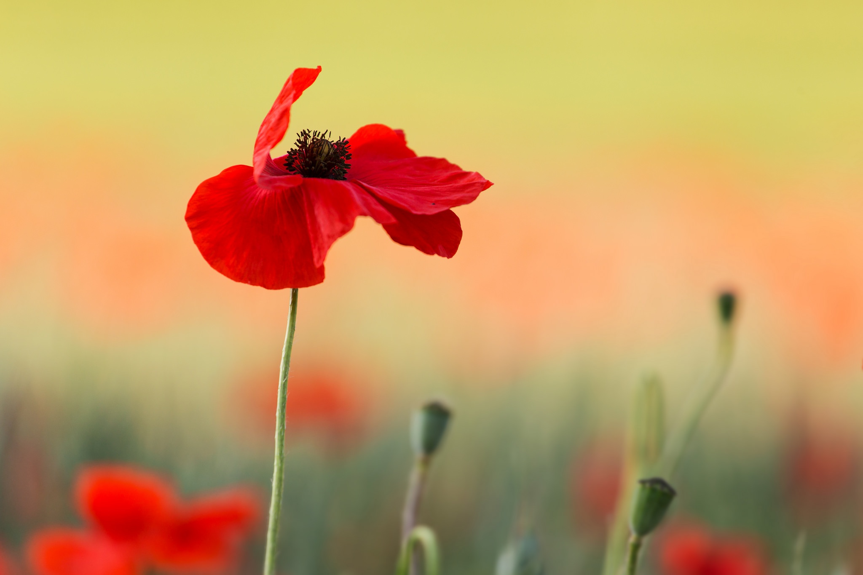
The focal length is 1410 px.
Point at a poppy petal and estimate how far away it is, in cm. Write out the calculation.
Position in the image: (272, 226)
Edge pixels: (191, 229), (381, 210)
Apparent span = sqrt((381 - 191)^2 + (229 - 210)^2) = 191 px
Actual span ≈ 4.4 cm
Distance from the camera = focal length * actual span / apparent span = 1410 * 4.4 / 191 = 32.5 cm
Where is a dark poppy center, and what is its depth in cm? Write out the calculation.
Position in the image: (318, 156)
Edge pixels: (288, 154), (349, 158)
Apparent span = sqrt((349 - 288)^2 + (158 - 154)^2) = 61 px
Actual span ≈ 1.5 cm
Distance from the camera = focal length * actual span / apparent span = 1410 * 1.5 / 61 = 34.7 cm
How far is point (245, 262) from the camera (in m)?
0.32
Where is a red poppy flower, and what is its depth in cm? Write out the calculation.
Position in the image: (322, 198)
Edge pixels: (186, 219), (483, 177)
Apparent span = sqrt((483 - 186)^2 + (219 - 177)^2) = 300 px
Actual span ≈ 7.0 cm
Distance from the camera = focal length * actual span / apparent span = 1410 * 7.0 / 300 = 32.9 cm
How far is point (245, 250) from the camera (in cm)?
31.9
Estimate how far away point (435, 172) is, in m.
0.35
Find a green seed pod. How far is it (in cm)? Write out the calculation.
Position in the image: (650, 505)
Edge pixels: (636, 534), (662, 479)
Apparent span = sqrt((662 - 636)^2 + (534 - 479)^2) = 61 px
Actual span ≈ 1.4 cm
Distance from the camera = focal length * actual span / apparent span = 1410 * 1.4 / 61 = 32.4 cm
